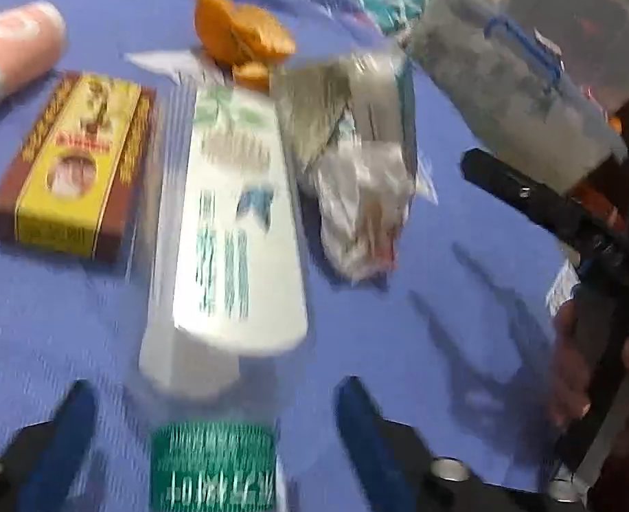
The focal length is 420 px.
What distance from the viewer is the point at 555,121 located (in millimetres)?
616

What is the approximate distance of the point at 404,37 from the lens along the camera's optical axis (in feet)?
2.661

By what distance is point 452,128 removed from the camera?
523mm

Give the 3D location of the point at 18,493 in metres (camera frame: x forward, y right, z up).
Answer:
(0.054, -0.052, -0.044)

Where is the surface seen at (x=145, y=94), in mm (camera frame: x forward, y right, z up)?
(224, -96, 99)

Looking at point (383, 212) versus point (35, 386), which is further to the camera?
point (383, 212)

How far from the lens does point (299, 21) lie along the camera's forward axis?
0.525 metres

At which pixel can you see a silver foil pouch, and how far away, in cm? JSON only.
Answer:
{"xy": [318, 110], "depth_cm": 23.6}

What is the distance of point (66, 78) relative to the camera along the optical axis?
203mm

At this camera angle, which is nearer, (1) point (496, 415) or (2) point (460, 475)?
(2) point (460, 475)

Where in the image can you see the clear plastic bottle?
[222, 343]

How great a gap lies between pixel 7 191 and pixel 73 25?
0.821 feet

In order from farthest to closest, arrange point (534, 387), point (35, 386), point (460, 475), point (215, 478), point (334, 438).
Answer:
point (534, 387)
point (334, 438)
point (35, 386)
point (215, 478)
point (460, 475)

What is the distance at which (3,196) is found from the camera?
0.458 feet

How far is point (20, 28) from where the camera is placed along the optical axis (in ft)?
0.610

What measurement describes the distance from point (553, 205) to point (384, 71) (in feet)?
0.373

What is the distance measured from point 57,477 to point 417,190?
1.129 ft

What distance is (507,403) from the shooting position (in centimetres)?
26.5

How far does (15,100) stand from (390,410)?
28.9 centimetres
